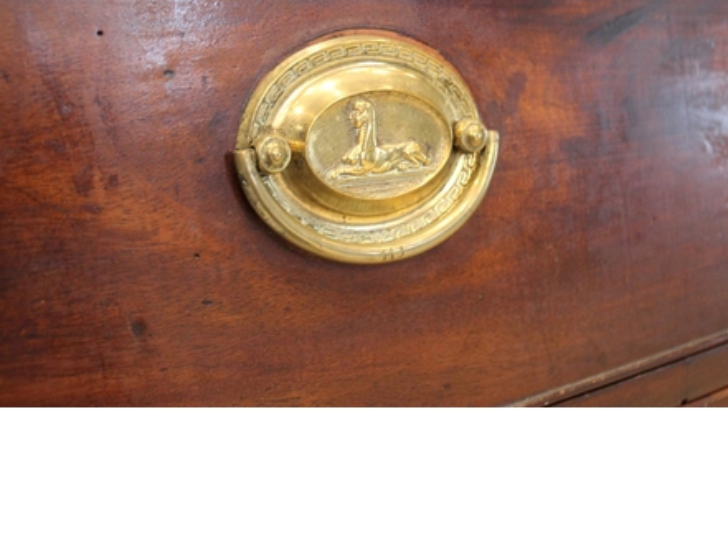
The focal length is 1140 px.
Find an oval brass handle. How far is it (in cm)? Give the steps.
Position in the image: (364, 149)
Edges: (238, 142), (496, 155)
Size in the image = sqrt((496 - 238)**2 + (155 - 142)**2) = 258 px
True size ~ 8.2 cm
Depth = focal length * true size / size in the image = 1140 * 8.2 / 258 = 36.2 cm
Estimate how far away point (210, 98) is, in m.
0.354
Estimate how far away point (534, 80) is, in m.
0.403
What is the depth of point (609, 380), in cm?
42.5
